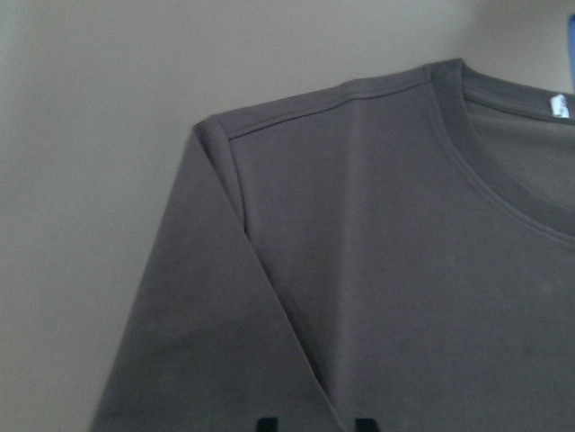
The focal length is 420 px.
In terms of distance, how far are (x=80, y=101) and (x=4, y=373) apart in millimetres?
151

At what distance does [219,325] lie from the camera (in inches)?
8.03

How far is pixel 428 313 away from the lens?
210 mm

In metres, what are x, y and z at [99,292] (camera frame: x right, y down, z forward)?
(-0.094, 0.037, 0.208)

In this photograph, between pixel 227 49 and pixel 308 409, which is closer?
pixel 308 409

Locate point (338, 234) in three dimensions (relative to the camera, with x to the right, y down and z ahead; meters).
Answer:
(0.027, 0.009, 0.223)

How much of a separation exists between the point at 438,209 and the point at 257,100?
12.3 centimetres

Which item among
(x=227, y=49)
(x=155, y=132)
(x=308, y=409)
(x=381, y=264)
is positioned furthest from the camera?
(x=227, y=49)

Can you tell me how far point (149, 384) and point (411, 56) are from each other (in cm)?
24.2

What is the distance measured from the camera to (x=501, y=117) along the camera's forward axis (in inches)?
9.98

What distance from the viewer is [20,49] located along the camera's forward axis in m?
0.257

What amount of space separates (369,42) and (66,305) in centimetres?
23.4

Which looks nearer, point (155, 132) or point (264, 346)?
point (264, 346)

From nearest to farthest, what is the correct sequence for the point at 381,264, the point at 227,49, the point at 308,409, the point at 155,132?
the point at 308,409 → the point at 381,264 → the point at 155,132 → the point at 227,49

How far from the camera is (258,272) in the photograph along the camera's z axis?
21.4cm

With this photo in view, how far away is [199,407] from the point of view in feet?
0.626

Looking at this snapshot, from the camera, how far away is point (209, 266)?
0.214 meters

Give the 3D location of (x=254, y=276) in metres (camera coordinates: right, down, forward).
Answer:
(-0.017, 0.030, 0.213)

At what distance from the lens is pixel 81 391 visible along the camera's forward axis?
0.629 feet

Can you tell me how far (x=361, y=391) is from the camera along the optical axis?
0.640 ft

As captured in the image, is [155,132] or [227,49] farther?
[227,49]

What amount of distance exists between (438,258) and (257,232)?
3.81 inches

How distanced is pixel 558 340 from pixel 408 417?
0.087 metres
